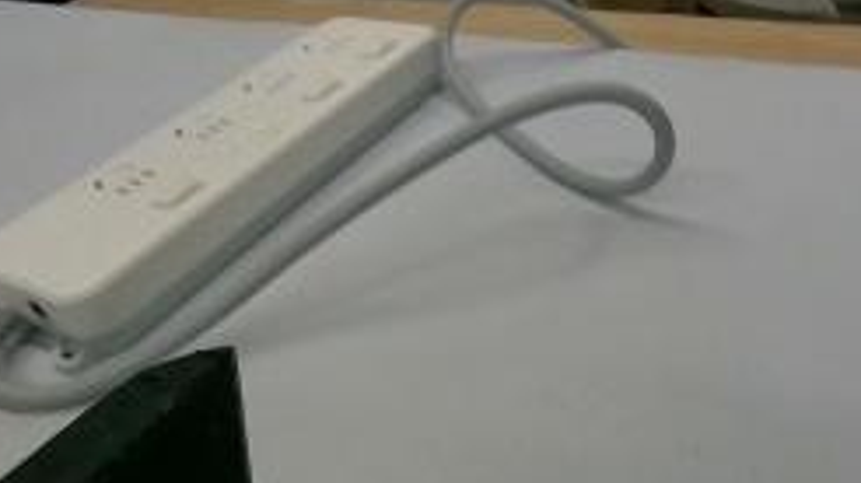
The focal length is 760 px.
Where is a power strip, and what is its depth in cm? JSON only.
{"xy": [103, 257], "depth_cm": 25.5}
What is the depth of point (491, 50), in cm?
41.0
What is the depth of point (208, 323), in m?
0.25
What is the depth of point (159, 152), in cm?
30.8
